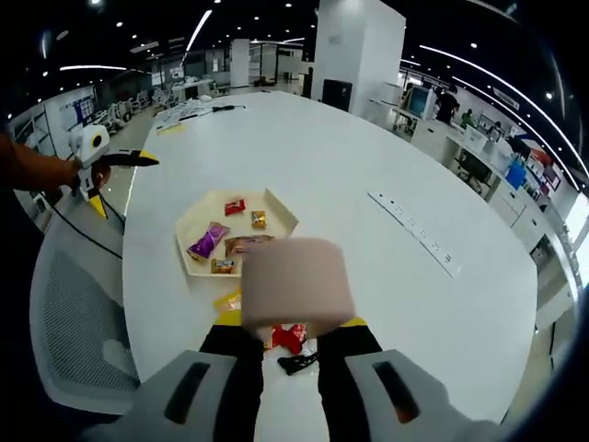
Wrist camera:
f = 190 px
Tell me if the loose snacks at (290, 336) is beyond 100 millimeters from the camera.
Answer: yes
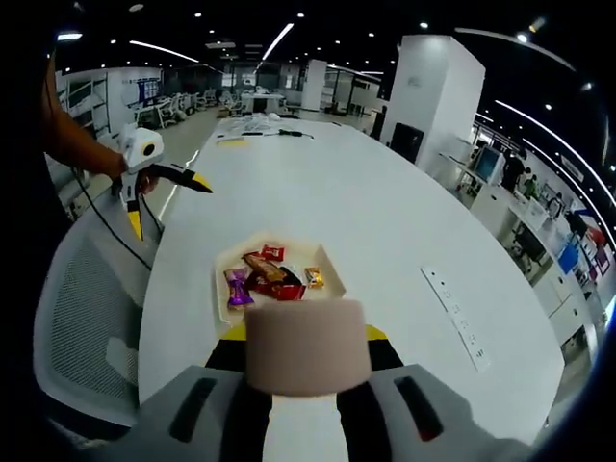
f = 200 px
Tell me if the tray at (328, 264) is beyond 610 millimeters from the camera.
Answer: no
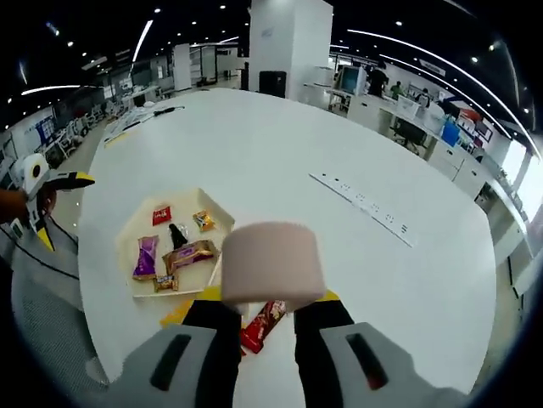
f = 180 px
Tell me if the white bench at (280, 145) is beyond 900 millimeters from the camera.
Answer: no
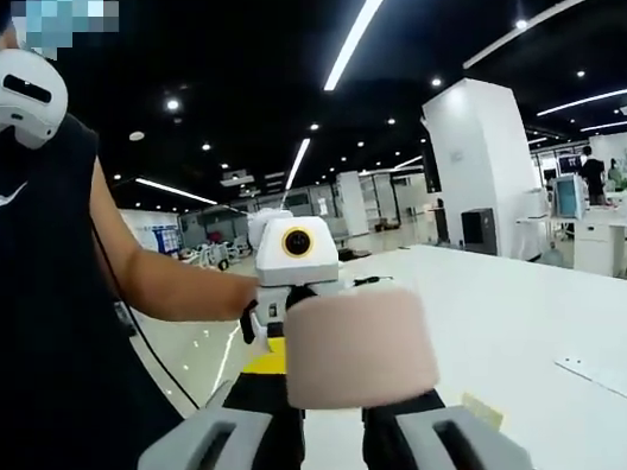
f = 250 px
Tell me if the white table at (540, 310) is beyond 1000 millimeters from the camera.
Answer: no
